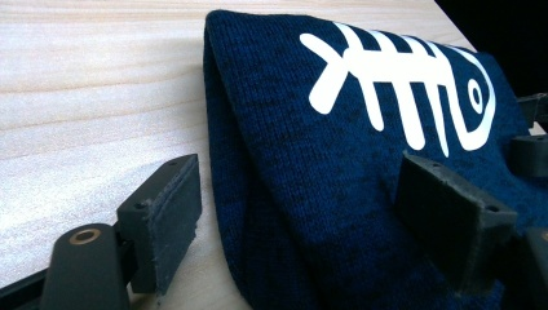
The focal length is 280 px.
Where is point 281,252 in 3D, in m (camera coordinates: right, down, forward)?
(0.002, 0.029, 0.085)

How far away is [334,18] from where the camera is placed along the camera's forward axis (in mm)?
212

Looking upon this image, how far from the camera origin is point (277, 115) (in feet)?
0.29

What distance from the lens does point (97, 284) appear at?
46 millimetres

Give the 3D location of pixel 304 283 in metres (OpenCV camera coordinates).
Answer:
(0.009, 0.038, 0.082)

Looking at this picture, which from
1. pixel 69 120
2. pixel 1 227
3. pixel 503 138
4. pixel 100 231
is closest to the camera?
pixel 100 231

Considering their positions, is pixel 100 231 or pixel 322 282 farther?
pixel 322 282

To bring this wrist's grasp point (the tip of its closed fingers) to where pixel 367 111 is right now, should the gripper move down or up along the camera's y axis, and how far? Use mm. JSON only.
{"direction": "up", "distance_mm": 25}

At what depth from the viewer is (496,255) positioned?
2.44 inches

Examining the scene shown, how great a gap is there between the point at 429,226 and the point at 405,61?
8.6 centimetres

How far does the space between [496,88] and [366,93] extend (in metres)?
0.13

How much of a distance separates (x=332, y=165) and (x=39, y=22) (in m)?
0.13

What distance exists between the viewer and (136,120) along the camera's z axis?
11.1cm

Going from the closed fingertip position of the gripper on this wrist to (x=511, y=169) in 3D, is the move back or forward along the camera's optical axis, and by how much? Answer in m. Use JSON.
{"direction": "forward", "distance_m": 0.049}

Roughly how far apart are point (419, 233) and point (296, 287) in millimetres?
39

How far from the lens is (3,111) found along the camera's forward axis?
3.66 inches

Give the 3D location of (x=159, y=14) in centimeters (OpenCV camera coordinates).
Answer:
(-5.8, -7.1, 14.0)

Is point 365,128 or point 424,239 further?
point 365,128

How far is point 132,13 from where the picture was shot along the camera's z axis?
0.13 m

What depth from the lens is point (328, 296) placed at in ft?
0.27

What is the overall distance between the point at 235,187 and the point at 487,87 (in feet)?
0.56

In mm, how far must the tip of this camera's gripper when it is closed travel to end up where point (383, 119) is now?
41

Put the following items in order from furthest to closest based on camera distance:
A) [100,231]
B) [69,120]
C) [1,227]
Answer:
1. [69,120]
2. [1,227]
3. [100,231]

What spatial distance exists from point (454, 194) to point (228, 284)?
3.01 inches

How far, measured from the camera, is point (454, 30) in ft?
1.03

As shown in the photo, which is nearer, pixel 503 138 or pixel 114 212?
pixel 114 212

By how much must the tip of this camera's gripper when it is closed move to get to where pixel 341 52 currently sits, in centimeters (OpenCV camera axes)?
(1.9, -5.0, 0.3)
